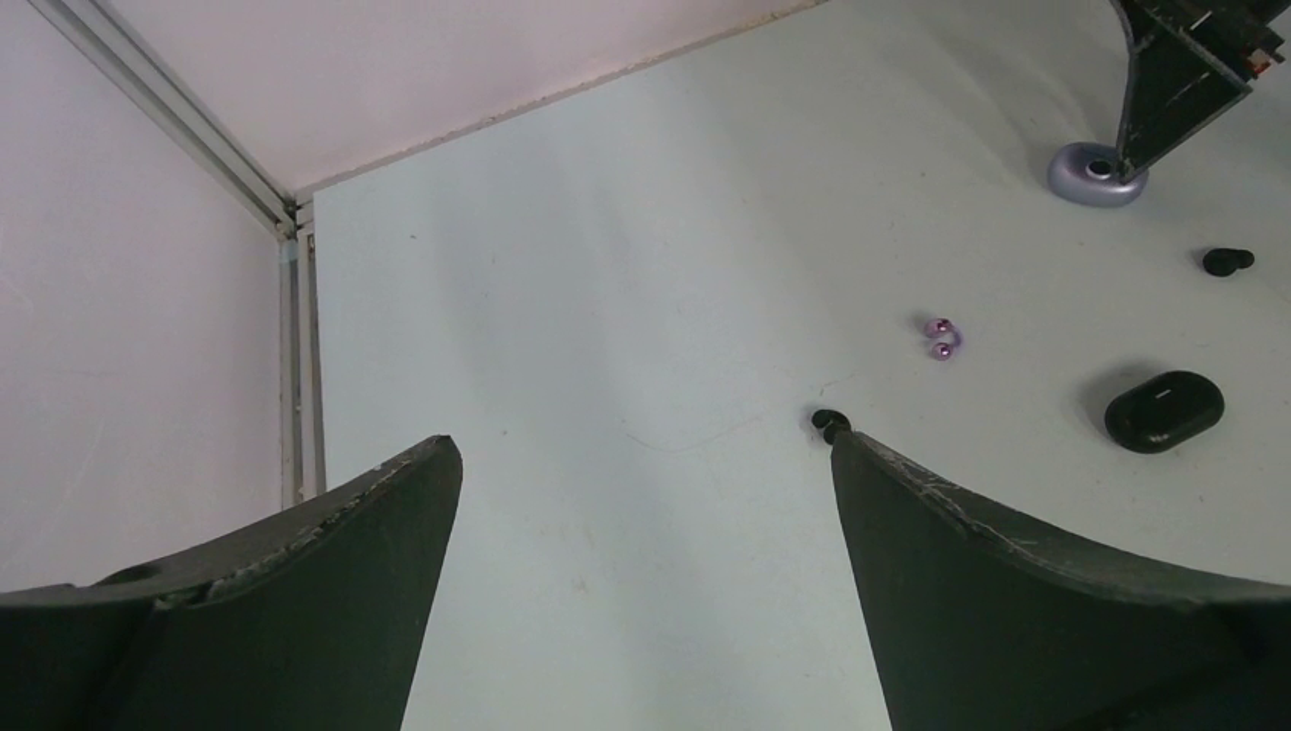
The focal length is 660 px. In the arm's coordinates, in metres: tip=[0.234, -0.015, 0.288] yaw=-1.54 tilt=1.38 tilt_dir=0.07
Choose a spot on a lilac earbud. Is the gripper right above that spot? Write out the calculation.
Lilac earbud: at (943, 337)
Going straight down, the gripper lands at: (742, 622)
Error right in the image: about 0.153 m
Error up in the image: about 0.182 m
Image right, in the arm's axes = (cos(yaw), sin(yaw)) = (cos(-1.54), sin(-1.54)) = (0.031, -1.000)
Image up, in the arm's axes = (-sin(yaw), cos(yaw)) = (1.000, 0.031)
Move = error right * image right + error up * image up = 0.153 * (0.031, -1.000) + 0.182 * (1.000, 0.031) = (0.187, -0.147) m
New position = tip + move = (0.234, -0.015) + (0.187, -0.147) = (0.421, -0.162) m
Length of the move = sqrt(0.187^2 + (-0.147)^2) = 0.238 m
Lined up (within 0.02 m)? 0.238 >= 0.02, so no
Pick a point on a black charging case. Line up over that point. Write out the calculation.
Black charging case: at (1165, 410)
Going straight down, the gripper lands at: (742, 622)
Error right in the image: about 0.259 m
Error up in the image: about 0.107 m
Image right, in the arm's axes = (cos(yaw), sin(yaw)) = (cos(-1.54), sin(-1.54)) = (0.031, -1.000)
Image up, in the arm's axes = (-sin(yaw), cos(yaw)) = (1.000, 0.031)
Move = error right * image right + error up * image up = 0.259 * (0.031, -1.000) + 0.107 * (1.000, 0.031) = (0.115, -0.256) m
New position = tip + move = (0.234, -0.015) + (0.115, -0.256) = (0.349, -0.271) m
Length of the move = sqrt(0.115^2 + (-0.256)^2) = 0.281 m
Lined up before the move (within 0.02 m)? 0.281 >= 0.02, so no
